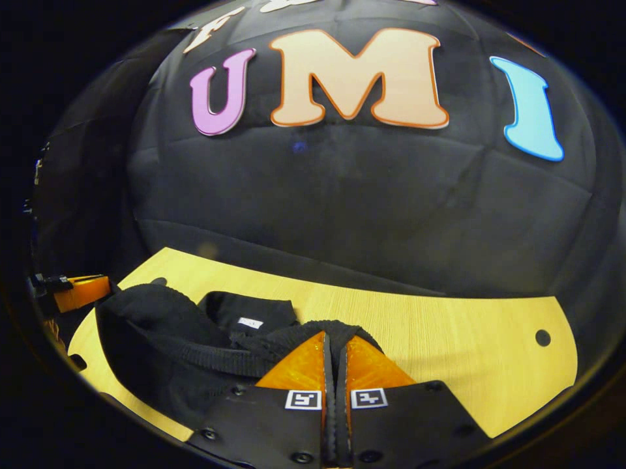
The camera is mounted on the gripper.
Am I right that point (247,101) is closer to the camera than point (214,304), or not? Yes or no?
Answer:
no
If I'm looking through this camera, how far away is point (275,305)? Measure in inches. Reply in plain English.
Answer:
12.6 in from the camera.
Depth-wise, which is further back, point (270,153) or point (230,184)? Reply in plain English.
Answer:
Point (230,184) is further.
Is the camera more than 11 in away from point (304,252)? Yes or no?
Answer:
yes
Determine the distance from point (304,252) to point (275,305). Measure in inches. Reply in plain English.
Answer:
9.1 in or so.
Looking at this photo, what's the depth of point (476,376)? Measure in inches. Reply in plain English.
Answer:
Maybe 6.4 in.
